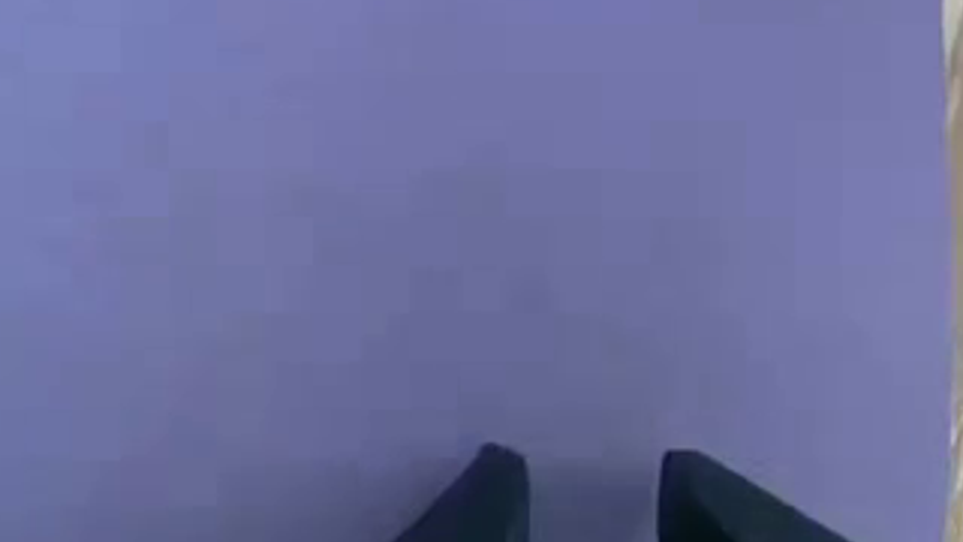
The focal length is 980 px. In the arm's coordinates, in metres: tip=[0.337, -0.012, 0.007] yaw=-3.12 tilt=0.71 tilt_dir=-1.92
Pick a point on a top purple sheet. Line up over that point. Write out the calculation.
Top purple sheet: at (579, 386)
Going straight down, the gripper lands at: (599, 508)
Gap right in the picture ≈ -0.003 m
Gap up in the picture ≈ 0.014 m
Picture right, in the arm's axes = (cos(yaw), sin(yaw)) = (cos(-3.12), sin(-3.12)) = (-1.000, -0.022)
Picture up, in the arm's axes = (-sin(yaw), cos(yaw)) = (0.022, -1.000)
Move = gap right × picture right + gap up × picture up = -0.003 × (-1.000, -0.022) + 0.014 × (0.022, -1.000) = (0.003, -0.014) m
Goal = tip + move = (0.337, -0.012) + (0.003, -0.014) = (0.340, -0.026) m
Distance to move = √(0.003² + (-0.014)²) = 0.014 m
Already lined up (within 0.02 m)? 0.014 < 0.02, so yes
